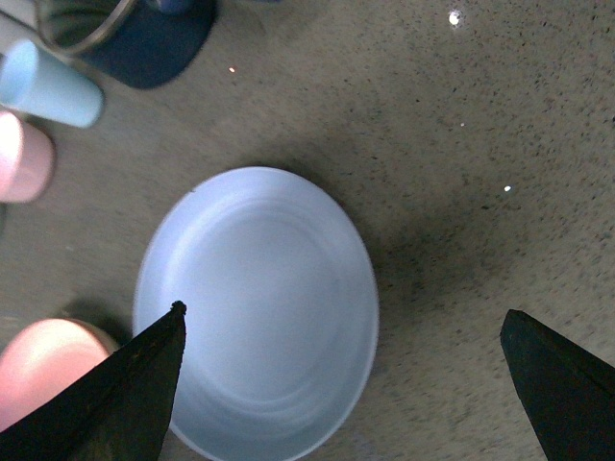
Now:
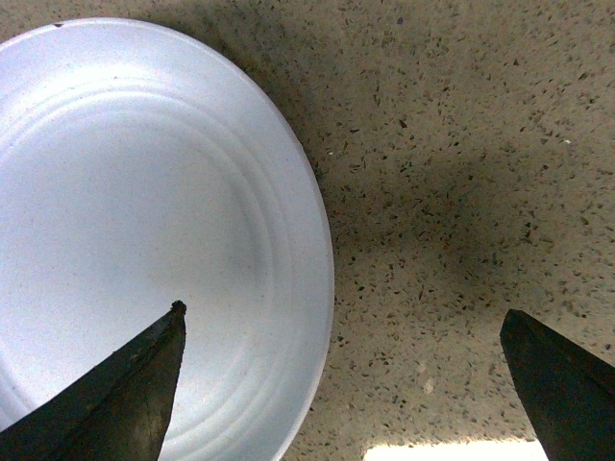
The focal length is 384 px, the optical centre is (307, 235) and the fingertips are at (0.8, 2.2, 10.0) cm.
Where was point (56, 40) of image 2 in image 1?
[193, 199]
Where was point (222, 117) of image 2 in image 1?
[284, 198]
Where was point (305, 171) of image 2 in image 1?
[335, 205]
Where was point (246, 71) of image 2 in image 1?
[288, 172]
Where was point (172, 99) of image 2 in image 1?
[255, 201]
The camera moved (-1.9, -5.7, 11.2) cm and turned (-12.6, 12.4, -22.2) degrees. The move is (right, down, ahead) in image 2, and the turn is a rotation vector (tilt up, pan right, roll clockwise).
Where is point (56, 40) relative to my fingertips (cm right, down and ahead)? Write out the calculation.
Same point in image 1: (193, 199)
Lens distortion: small
Without the rotation = (193, 199) rotated by (12.6, -12.4, 22.2) degrees = (130, 39)
Disparity in x = 130 - 56 = 74 px
Pixels from centre = 130 - 307 = -177 px
Depth = (focal length · move right - pixels from centre · move ahead) / disparity = (384 · (-1.9) - (-177) · 11.2) / 74 = (-729.6 - (-1982.4)) / 74 = 1252.8 / 74 = 16.9 cm
Right of the camera ≈ -11.2 cm
Down from the camera ≈ -8.7 cm
Offset = (right, down, depth) - fingertips = (-11.2, -8.7, 16.9) - (0.8, 2.2, 10.0) = (-12.0, -10.9, 6.9) cm
Is that point where the fingertips would close? no
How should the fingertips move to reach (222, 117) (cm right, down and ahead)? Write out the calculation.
Same point in image 1: (284, 198)
Lens distortion: small
Without the rotation = (284, 198) rotated by (12.6, -12.4, 22.2) degrees = (231, 85)
Disparity in y = 85 - 117 = -32 px
Pixels from centre = 85 - 235 = -150 px
Depth = (focal length · move down - pixels from centre · move ahead) / disparity = (384 · (-5.7) - (-150) · 11.2) / (-32) = (-2188.8 - (-1680)) / (-32) = -508.8 / (-32) = 15.9 cm
Right of the camera = (x - centre x) · depth / focal length = (222 - 307) · 15.9 / 384 = -3.5 cm
Down from the camera = (y - centre y) · depth / focal length = (117 - 235) · 15.9 / 384 = -4.9 cm
Offset = (right, down, depth) - fingertips = (-3.5, -4.9, 15.9) - (0.8, 2.2, 10.0) = (-4.3, -7.1, 5.9) cm
Is that point where the fingertips would close? no
